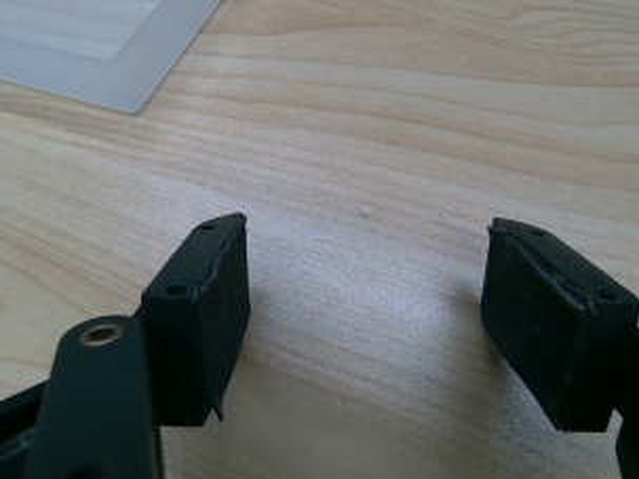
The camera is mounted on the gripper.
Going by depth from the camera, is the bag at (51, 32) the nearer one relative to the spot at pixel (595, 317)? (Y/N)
N.
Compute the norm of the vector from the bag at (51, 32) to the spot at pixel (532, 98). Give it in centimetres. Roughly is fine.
16 cm
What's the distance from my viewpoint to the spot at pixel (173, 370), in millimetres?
It's about 68 mm away.
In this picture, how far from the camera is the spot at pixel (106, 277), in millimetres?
That's 113 mm.
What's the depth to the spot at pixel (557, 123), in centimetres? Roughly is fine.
I'd estimate 14 cm.
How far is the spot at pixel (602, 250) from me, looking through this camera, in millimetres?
The spot at pixel (602, 250) sits about 115 mm away.
